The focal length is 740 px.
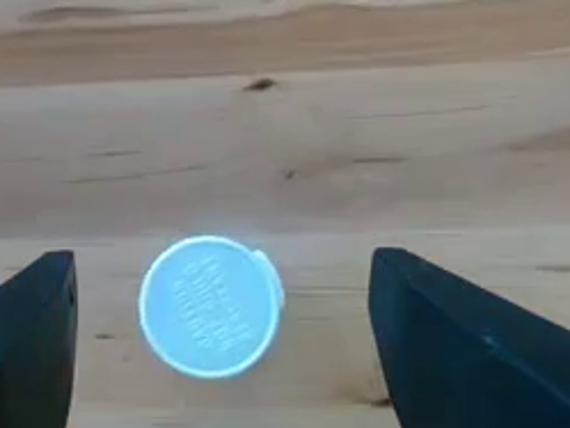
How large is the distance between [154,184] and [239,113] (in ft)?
0.10

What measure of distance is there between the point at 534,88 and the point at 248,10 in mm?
80

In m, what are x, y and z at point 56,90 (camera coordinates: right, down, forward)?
(-0.066, -0.036, 0.205)

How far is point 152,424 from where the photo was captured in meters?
0.20

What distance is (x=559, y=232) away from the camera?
0.21 m

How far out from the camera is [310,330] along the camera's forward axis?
0.20 metres

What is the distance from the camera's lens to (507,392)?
78 mm

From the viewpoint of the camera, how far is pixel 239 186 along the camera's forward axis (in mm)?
206

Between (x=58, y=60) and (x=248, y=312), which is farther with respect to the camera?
(x=58, y=60)

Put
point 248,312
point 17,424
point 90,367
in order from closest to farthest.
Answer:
point 17,424 < point 248,312 < point 90,367

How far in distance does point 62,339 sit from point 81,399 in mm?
122

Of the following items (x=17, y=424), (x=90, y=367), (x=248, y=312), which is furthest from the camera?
(x=90, y=367)

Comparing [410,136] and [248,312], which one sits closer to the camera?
[248,312]

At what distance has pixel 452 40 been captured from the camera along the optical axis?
210 mm

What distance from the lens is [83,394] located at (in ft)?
0.66

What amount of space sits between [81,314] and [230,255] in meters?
0.08

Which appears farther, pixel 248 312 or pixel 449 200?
pixel 449 200

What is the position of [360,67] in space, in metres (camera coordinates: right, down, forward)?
(0.020, -0.041, 0.209)

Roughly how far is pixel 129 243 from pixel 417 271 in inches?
4.72

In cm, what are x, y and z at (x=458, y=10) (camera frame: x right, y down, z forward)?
(4.7, -5.6, 21.0)

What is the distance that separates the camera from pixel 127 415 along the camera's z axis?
203 millimetres

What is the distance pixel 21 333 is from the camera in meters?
0.07

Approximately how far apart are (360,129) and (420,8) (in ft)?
0.12
